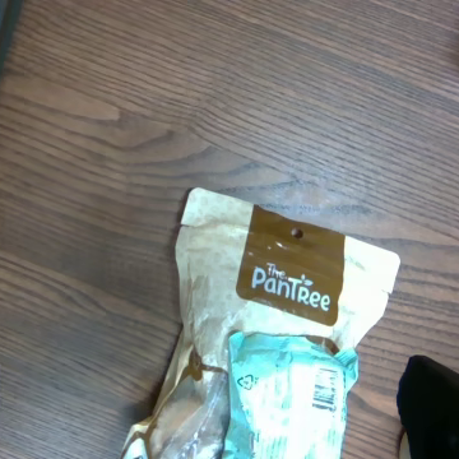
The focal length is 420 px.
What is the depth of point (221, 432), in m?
0.25
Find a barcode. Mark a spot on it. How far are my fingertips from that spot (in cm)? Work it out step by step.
Where the fingertips would meet: pixel (184, 377), depth ≈ 9.5 cm
Barcode: pixel (324, 394), depth ≈ 23.6 cm
Ahead = object depth − fingertip depth = 23.6 − 9.5 = 14.1 cm
Right of the fingertips ≈ 7.9 cm
Down from the fingertips ≈ 6.0 cm
Straight-line distance = √(ahead² + right² + down²) = √(14.1² + 7.9² + 6.0²) = 17.2 cm
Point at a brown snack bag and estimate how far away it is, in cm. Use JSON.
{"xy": [279, 278], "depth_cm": 25.8}
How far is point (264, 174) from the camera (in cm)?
28.8
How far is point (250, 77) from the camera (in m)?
0.28
